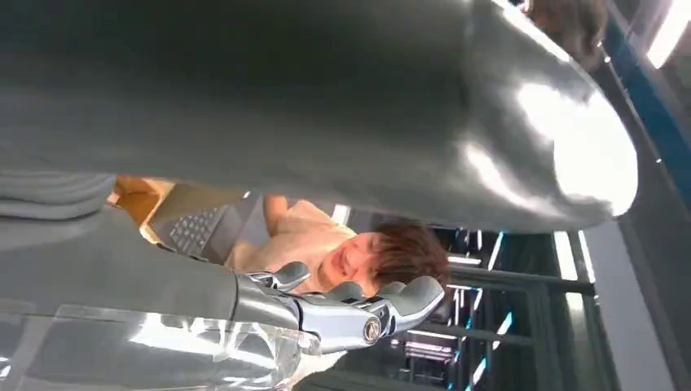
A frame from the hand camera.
Prompt: In this photo, does the spot at <126, 196> lie less than 1m from the point the shot was taken from? Reply YES or NO.
Response: YES

